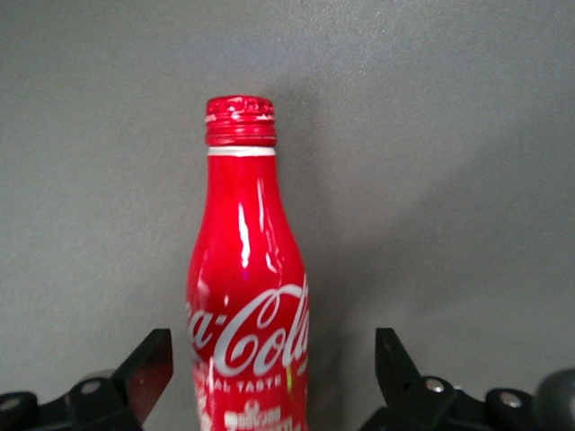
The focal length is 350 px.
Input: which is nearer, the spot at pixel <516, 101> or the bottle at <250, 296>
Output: bottle at <250, 296>
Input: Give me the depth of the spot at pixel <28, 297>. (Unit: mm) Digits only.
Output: 180
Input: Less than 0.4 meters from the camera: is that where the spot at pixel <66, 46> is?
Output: yes
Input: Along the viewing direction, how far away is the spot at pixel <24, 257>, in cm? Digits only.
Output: 17.7
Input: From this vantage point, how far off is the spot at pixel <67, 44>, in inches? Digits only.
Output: 6.3
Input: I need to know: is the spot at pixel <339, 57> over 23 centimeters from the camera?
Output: no
